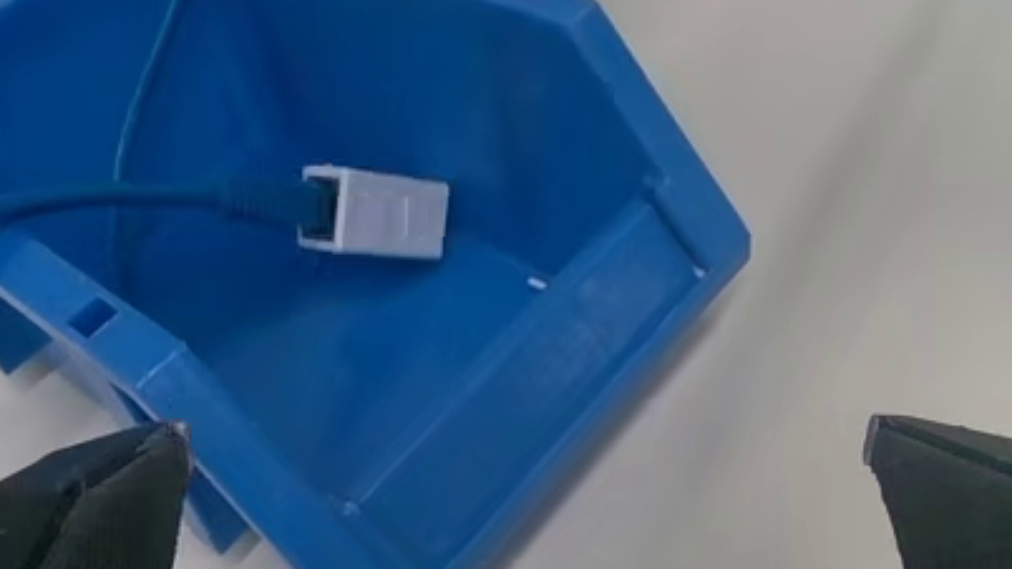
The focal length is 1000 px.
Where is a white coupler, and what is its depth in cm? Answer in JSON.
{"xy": [376, 210], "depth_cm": 23.9}
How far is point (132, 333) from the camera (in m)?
0.15
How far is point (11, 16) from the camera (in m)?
0.24
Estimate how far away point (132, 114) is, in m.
0.26
